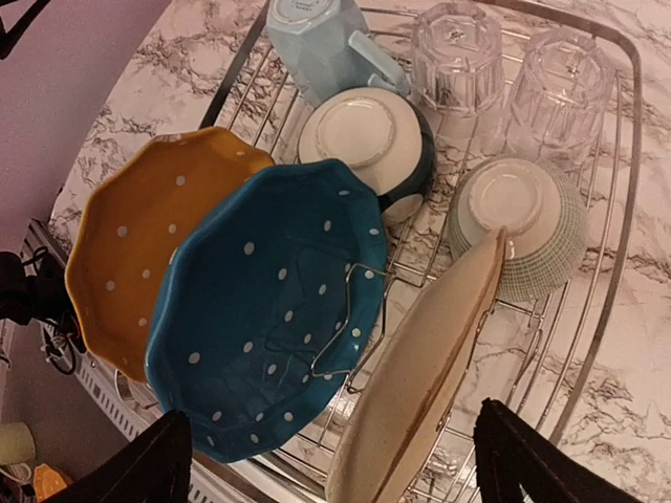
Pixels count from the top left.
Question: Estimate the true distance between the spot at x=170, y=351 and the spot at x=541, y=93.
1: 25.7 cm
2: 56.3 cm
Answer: 1: 25.7 cm

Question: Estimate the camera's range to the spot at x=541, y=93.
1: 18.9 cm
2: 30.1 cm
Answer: 1: 18.9 cm

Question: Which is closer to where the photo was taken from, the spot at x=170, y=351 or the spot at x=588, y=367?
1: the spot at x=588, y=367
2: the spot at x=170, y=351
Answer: 2: the spot at x=170, y=351

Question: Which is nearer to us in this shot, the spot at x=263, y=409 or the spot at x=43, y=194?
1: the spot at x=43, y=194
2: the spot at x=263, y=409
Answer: 2: the spot at x=263, y=409

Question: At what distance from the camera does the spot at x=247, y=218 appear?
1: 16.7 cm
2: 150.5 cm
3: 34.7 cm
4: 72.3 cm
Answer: 1: 16.7 cm

